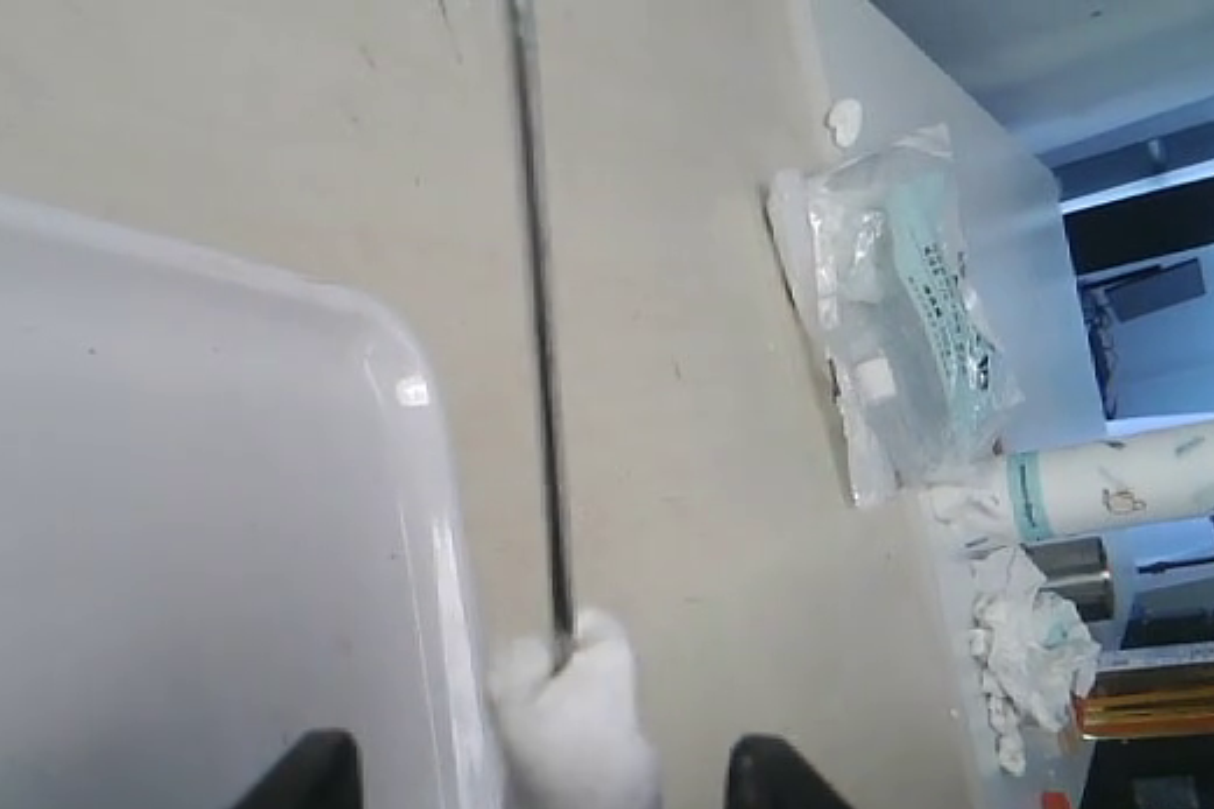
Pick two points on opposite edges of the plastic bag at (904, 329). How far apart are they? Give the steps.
True size ~ 22.2 cm
Edge pixels: (857, 158), (946, 479)
Apparent size = sqrt((946 - 857)**2 + (479 - 158)**2) = 333 px
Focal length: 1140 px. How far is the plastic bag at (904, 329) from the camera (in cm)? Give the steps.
Distance = focal length * true size / apparent size = 1140 * 22.2 / 333 = 76.0 cm
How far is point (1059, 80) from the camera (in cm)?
161.1
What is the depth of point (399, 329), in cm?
32.0
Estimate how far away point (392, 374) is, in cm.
32.0
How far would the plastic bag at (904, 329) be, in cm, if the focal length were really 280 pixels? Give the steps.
Distance = focal length * true size / apparent size = 280 * 22.2 / 333 = 18.7 cm
